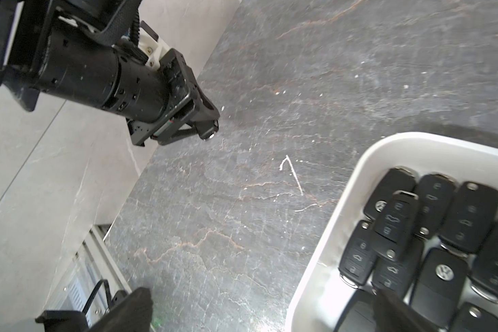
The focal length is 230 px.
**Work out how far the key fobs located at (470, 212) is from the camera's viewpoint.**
approx. 220 millimetres

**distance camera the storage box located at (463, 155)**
approx. 210 millimetres

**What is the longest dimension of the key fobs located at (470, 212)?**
approx. 64 millimetres

